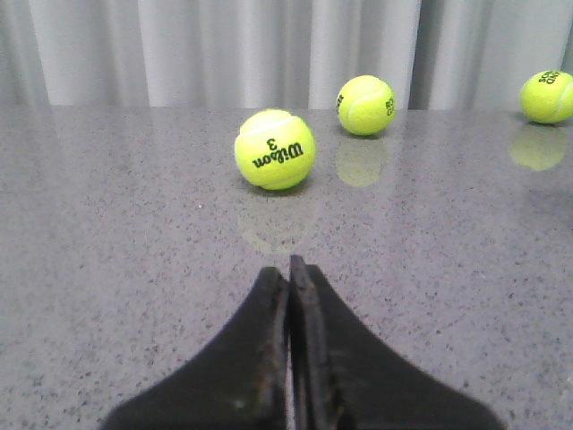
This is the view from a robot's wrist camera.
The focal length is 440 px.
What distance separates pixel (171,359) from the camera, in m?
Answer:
0.212 m.
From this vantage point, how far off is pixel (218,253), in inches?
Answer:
11.6 in.
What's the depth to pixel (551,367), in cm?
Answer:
20.7 cm.
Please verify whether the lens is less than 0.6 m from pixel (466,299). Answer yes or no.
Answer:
Yes.
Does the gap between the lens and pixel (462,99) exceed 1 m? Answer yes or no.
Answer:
No.
